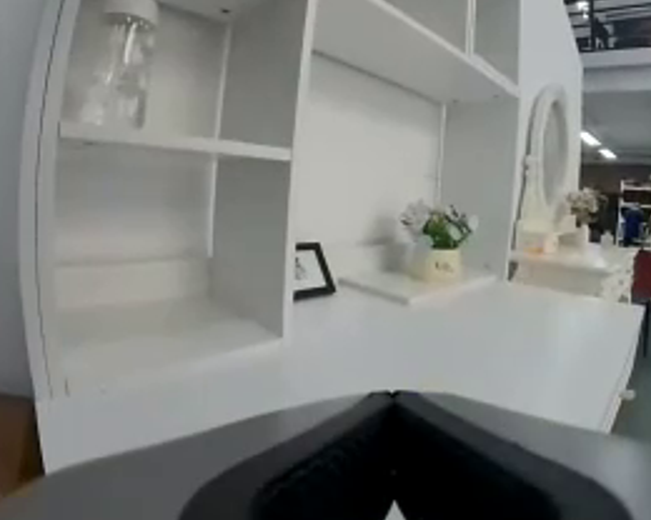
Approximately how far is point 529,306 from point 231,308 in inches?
23.25

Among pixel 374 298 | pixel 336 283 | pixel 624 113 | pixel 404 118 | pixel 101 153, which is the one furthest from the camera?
pixel 624 113

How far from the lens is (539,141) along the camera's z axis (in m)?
1.517

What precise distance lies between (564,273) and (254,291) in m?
1.291

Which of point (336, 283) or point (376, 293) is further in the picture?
point (336, 283)

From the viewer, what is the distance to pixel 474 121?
970mm

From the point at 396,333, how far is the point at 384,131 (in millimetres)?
551

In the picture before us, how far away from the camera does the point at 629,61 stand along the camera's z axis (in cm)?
310.3

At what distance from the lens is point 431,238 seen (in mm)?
827

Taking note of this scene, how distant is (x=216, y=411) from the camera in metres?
0.355

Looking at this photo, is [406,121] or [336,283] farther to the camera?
[406,121]

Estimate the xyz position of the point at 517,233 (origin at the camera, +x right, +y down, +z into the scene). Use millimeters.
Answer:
(864, -107, 1565)

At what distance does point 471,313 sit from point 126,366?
1.847 ft

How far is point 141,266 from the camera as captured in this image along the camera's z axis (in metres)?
0.596

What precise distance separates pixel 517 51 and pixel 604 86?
161.82 inches

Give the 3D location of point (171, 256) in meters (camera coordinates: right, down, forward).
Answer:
(-0.260, -0.003, 0.636)

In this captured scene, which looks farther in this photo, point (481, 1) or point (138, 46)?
point (481, 1)

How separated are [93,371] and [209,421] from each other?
151 millimetres

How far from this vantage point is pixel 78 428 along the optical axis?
302mm

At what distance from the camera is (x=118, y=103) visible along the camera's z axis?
0.355 m

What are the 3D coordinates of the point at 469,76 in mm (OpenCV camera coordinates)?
(324, -426, 762)

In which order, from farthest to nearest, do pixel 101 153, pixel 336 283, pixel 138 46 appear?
pixel 336 283 > pixel 101 153 > pixel 138 46

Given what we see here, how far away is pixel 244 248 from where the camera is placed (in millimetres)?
558
